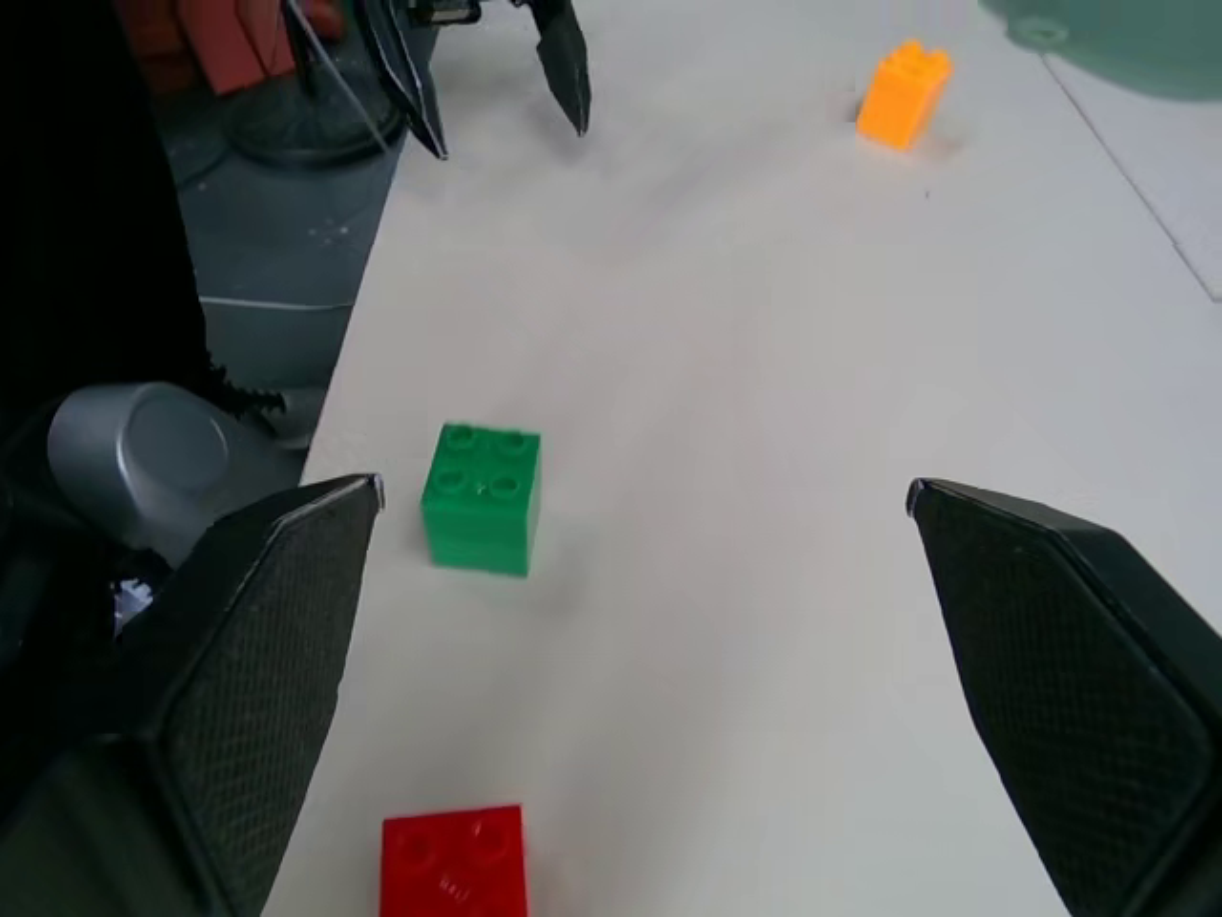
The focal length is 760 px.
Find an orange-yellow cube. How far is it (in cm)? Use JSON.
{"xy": [902, 98], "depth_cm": 42.0}
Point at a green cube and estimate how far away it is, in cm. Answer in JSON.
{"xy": [478, 499], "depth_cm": 21.0}
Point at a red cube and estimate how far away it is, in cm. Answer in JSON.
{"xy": [455, 864], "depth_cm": 15.8}
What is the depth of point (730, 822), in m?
0.20
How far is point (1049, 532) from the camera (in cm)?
7.3
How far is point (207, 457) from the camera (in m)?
0.41
